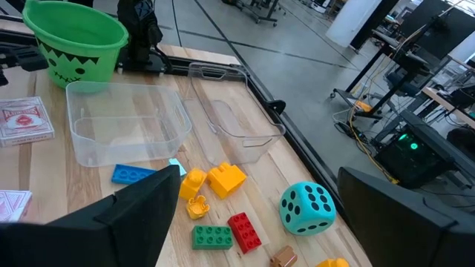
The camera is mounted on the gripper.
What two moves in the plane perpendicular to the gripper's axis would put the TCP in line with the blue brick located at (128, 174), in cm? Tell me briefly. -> Go 20.1 cm to the left and 15.6 cm down.
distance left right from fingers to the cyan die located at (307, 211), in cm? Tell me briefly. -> Around 11.9 cm to the right.
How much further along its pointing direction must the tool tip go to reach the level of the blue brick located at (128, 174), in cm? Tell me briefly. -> Something like 27.0 cm.
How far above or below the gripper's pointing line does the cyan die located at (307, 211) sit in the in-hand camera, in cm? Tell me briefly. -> 23.4 cm down in the tool frame.
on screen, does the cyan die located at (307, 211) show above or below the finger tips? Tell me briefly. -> The cyan die located at (307, 211) appears below the finger tips in the image.
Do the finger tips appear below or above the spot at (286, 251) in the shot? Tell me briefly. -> In the shot, the finger tips are above the spot at (286, 251).
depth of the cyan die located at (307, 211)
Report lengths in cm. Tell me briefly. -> The depth is 44.6 cm.
